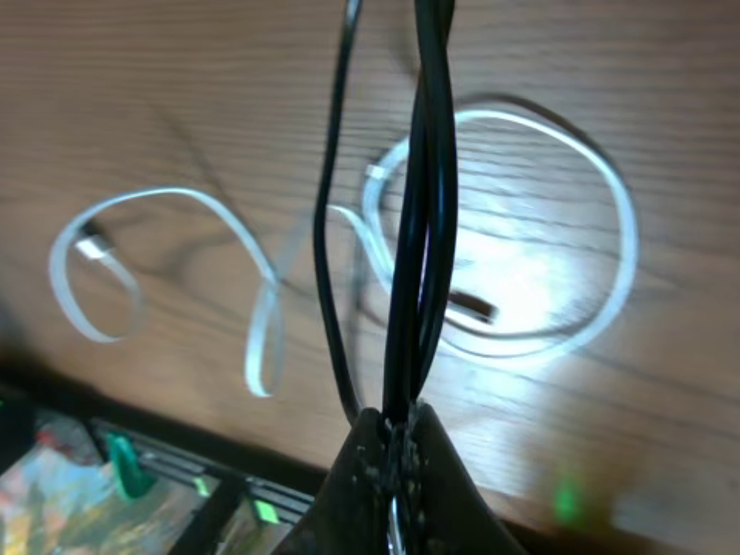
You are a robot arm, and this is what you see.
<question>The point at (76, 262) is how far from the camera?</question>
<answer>roughly 0.363 m</answer>
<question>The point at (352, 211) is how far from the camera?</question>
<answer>roughly 0.241 m</answer>
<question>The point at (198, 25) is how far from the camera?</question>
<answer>roughly 0.222 m</answer>
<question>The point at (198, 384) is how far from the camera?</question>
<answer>roughly 0.385 m</answer>
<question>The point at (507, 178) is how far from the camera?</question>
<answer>roughly 0.201 m</answer>
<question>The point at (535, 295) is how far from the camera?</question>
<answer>roughly 0.224 m</answer>
